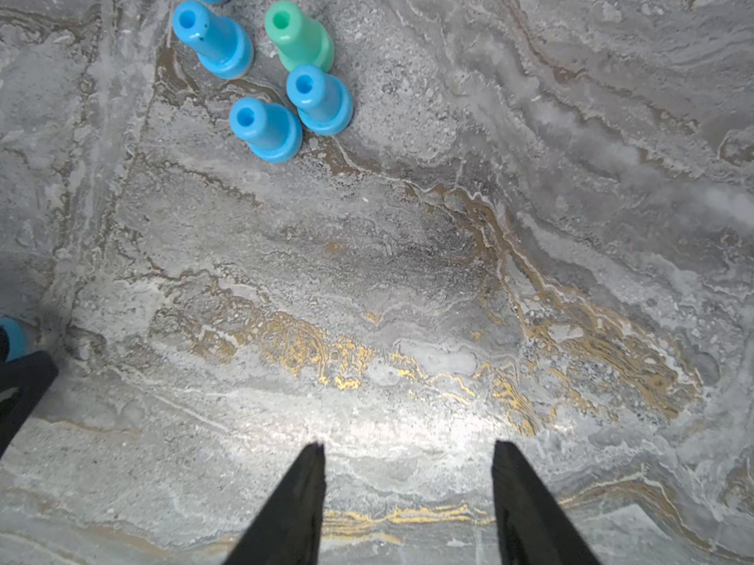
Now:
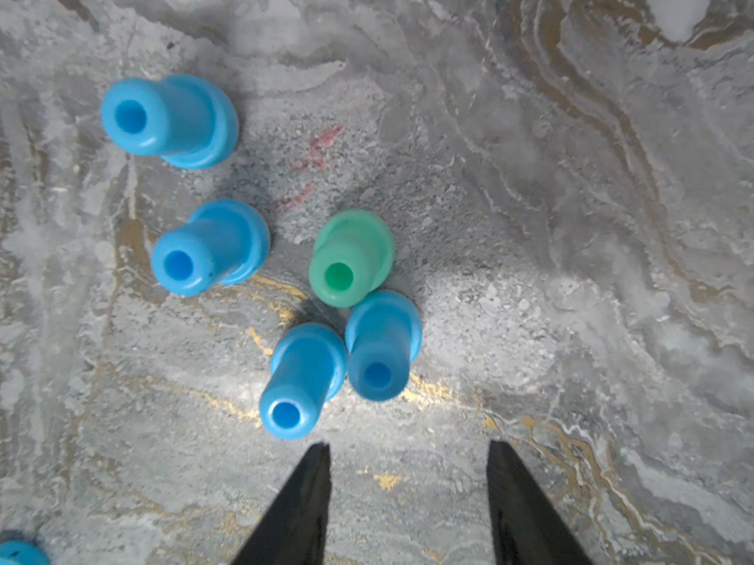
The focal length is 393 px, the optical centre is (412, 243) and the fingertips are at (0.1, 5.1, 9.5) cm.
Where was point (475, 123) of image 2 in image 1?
out of view
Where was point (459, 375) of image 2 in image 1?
[385, 152]
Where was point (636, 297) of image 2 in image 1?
[513, 82]
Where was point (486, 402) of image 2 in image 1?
[406, 173]
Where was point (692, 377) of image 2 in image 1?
[567, 146]
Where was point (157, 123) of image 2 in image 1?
out of view
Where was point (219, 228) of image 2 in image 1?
[217, 35]
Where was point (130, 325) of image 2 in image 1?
[159, 123]
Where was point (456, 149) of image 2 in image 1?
out of view
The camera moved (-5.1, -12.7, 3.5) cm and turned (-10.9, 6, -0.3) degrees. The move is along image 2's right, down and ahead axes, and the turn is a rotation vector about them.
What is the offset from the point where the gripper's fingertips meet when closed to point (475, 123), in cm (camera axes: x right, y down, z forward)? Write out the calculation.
Match in image 1: out of view, so can't triangulate
Estimated depth ≈ 13.2 cm
Right of the camera ≈ 2.1 cm
Down from the camera ≈ -3.8 cm
From the fingertips = (right, down, depth) - fingertips = (2.1, -3.8, 13.2) - (0.1, 5.1, 9.5) = (2.0, -8.9, 3.7) cm
Is that point where the fingertips would close? no
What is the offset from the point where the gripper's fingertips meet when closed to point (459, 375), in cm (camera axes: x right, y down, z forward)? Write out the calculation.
Match in image 1: (385, 152)
Lens distortion: small
Corrected for the turn = (385, 152) rotated by (10.9, -6, 0.3) degrees = (341, 66)
Parallax in y = 66 - 375 = -309 px
Pixels from centre = 66 - 243 = -177 px
Depth = (focal length * move down - pixels from centre * move ahead) / parallax = (393 * (-12.7) - (-177) * 3.5) / (-309) = (-4991.1 - (-619.5)) / (-309) = -4371.6 / (-309) = 14.1 cm
Right of the camera ≈ 1.7 cm
Down from the camera ≈ 4.4 cm
From the fingertips = (right, down, depth) - fingertips = (1.7, 4.4, 14.1) - (0.1, 5.1, 9.5) = (1.6, -0.7, 4.6) cm
Is that point where the fingertips would close? no
